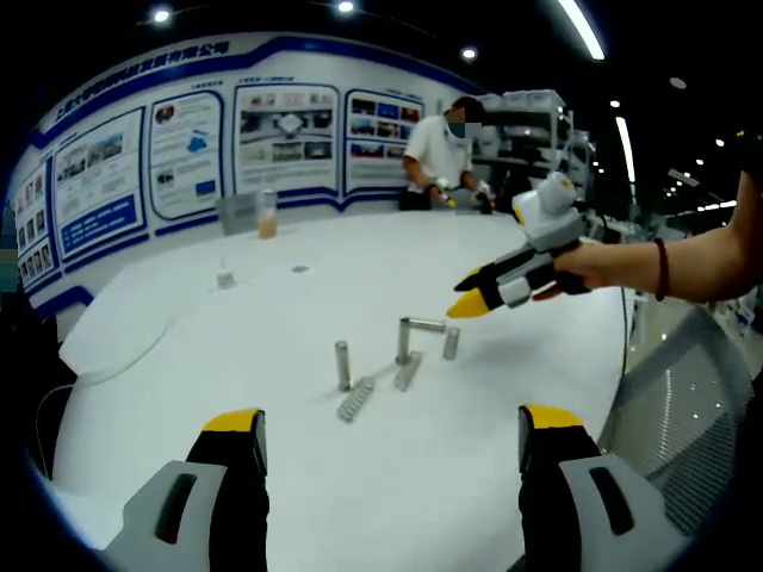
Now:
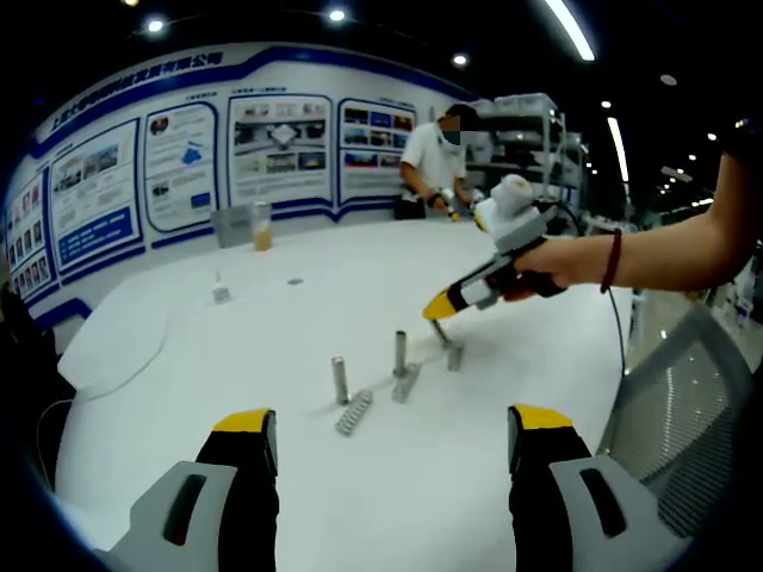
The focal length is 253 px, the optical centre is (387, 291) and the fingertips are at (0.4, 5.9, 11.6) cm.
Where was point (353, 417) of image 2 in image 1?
[355, 404]
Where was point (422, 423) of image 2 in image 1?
[424, 413]
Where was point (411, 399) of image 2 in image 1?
[413, 388]
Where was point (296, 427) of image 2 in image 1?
[297, 412]
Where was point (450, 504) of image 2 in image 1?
[452, 495]
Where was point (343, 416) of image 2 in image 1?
[345, 402]
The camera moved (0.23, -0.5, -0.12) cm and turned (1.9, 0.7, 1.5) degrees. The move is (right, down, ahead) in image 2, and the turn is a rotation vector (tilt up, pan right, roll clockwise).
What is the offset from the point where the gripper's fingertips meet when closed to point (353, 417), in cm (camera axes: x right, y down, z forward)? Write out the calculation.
Same point in image 1: (355, 404)
Lens distortion: small
Without the rotation = (355, 404) rotated by (-1.9, -0.7, -1.5) degrees = (354, 415)
Disparity in y = 415 - 417 = -2 px, too small to triangulate
Estimated depth ≈ 22.4 cm
Right of the camera ≈ -3.3 cm
Down from the camera ≈ 12.3 cm
From the fingertips = (right, down, depth) - fingertips = (-3.3, 12.3, 22.4) - (0.4, 5.9, 11.6) = (-3.7, 6.4, 10.8) cm
Would closing now pinch that exact spot? no
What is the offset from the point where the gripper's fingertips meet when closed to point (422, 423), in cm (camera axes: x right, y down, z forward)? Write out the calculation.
Same point in image 1: (424, 413)
Lens distortion: small
Without the rotation = (424, 413) rotated by (-1.9, -0.7, -1.5) degrees = (425, 422)
Disparity in x = 425 - 422 = 3 px, too small to triangulate
Estimated depth ≈ 22.0 cm
Right of the camera ≈ 3.4 cm
Down from the camera ≈ 12.8 cm
From the fingertips = (right, down, depth) - fingertips = (3.4, 12.8, 22.0) - (0.4, 5.9, 11.6) = (3.0, 6.9, 10.4) cm
Would closing now pinch that exact spot? no
